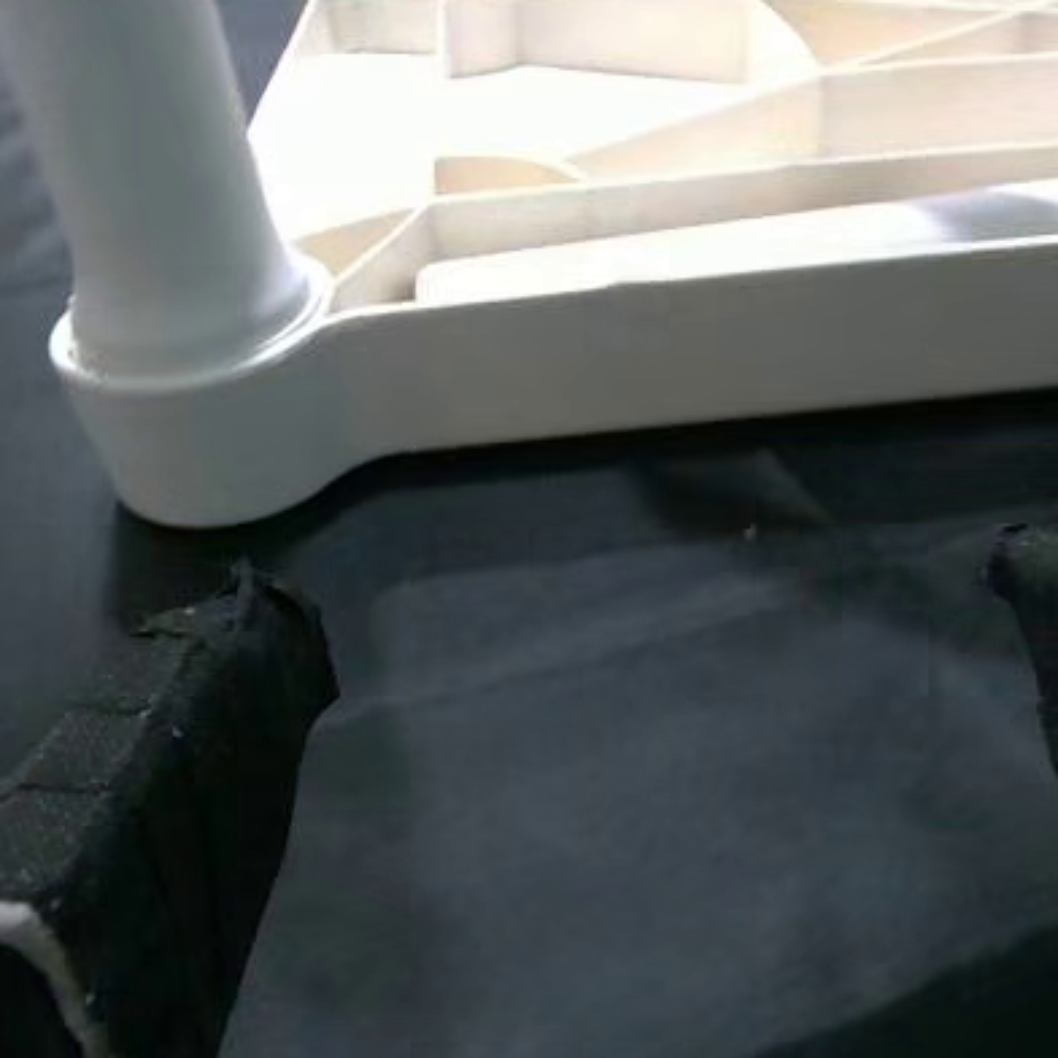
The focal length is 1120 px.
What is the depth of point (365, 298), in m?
0.217
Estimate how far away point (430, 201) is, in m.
0.232
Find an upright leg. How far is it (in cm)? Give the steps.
Location: (128, 133)
Edges: (24, 117), (227, 59)
Span in the image = √((227 - 24)² + (117 - 59)²) = 211 px
True span ≈ 3.2 cm
Distance from the camera = focal length · true span / span in the image = 1120 · 3.2 / 211 = 17.0 cm
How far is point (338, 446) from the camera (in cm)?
21.1
